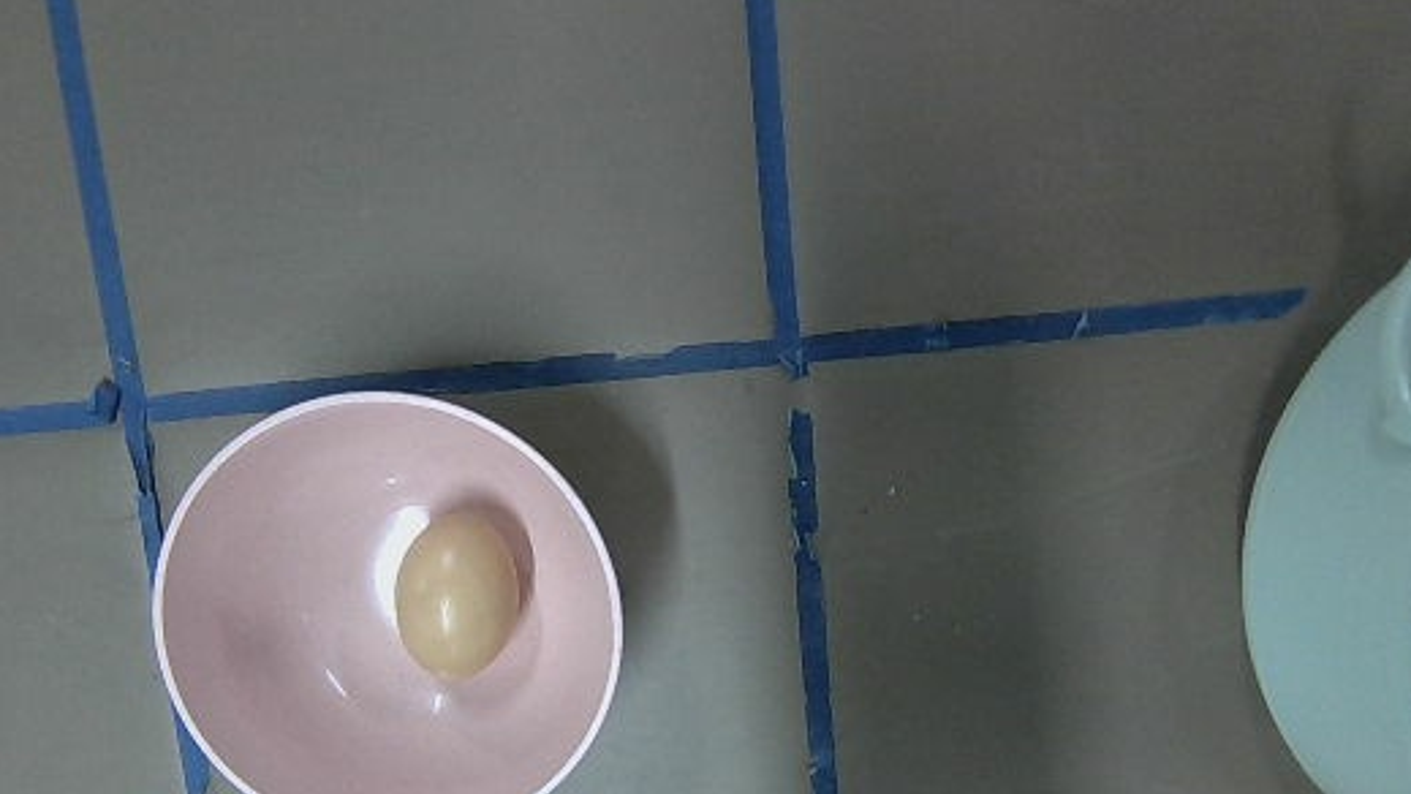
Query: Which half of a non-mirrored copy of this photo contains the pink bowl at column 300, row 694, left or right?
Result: left
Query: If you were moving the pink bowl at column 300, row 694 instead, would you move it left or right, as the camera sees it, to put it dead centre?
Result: right
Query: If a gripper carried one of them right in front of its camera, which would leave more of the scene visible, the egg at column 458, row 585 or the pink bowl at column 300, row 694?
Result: the egg
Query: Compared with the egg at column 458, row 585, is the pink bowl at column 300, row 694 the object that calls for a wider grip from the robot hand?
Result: yes
